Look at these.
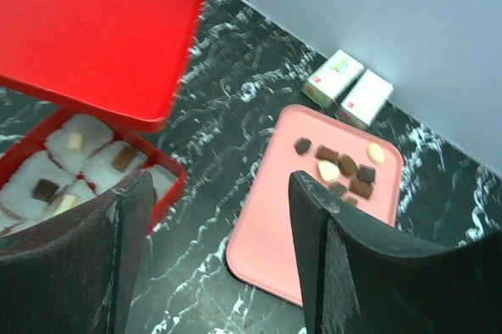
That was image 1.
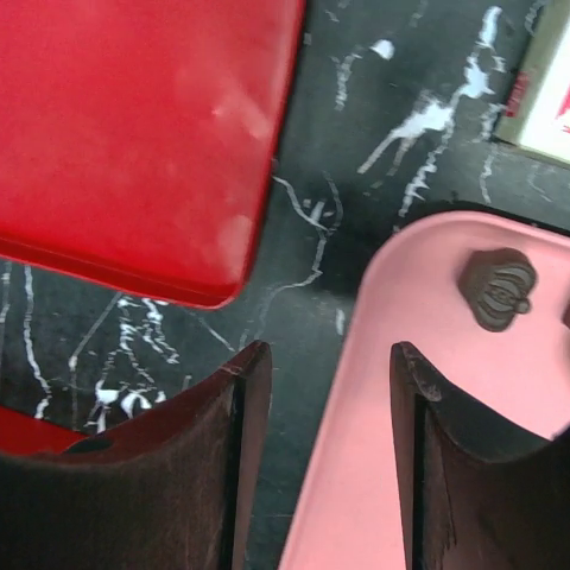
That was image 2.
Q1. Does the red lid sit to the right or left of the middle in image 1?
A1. Left

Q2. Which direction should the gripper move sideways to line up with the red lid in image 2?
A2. Left

